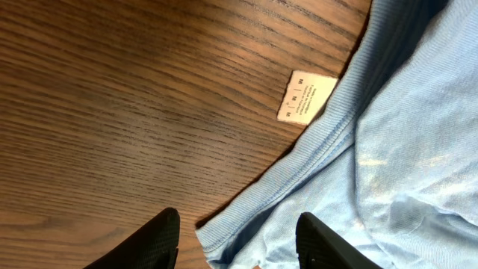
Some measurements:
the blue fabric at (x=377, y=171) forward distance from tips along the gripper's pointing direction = 51 millimeters
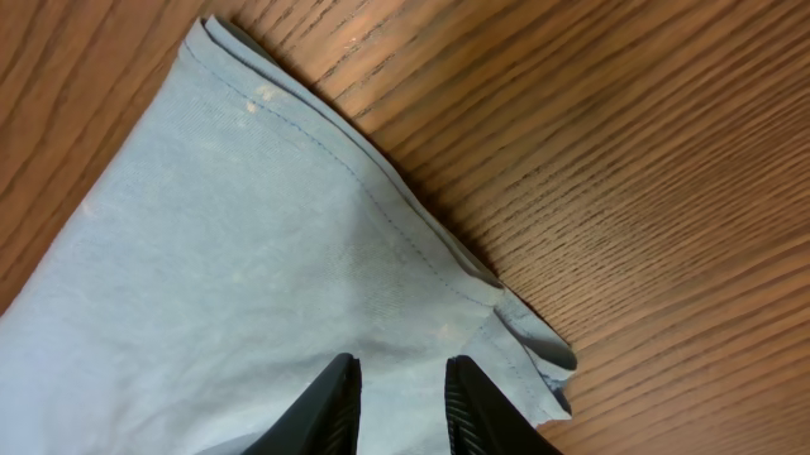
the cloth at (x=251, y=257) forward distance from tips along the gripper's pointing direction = 82 millimeters
